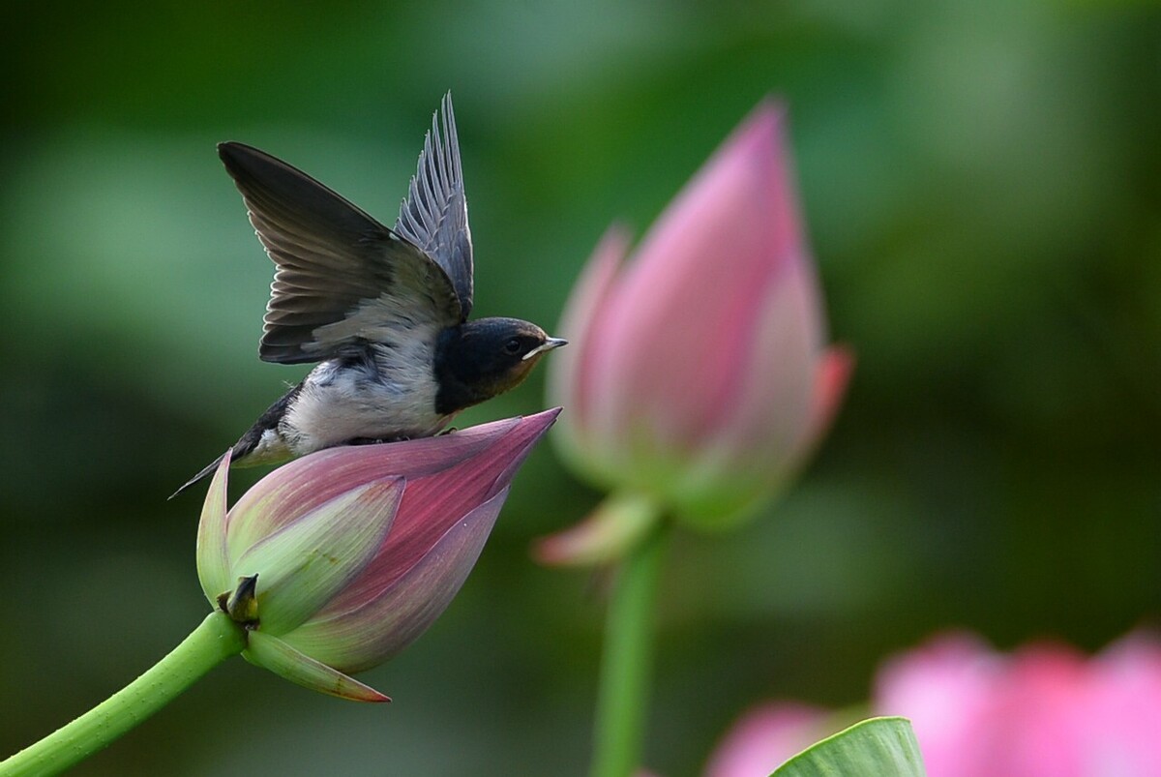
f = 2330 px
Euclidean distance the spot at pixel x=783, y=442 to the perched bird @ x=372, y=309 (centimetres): 35.1
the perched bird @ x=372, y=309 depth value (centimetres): 67.7
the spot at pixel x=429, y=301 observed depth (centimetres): 68.2
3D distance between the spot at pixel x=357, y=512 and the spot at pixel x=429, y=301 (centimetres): 7.5
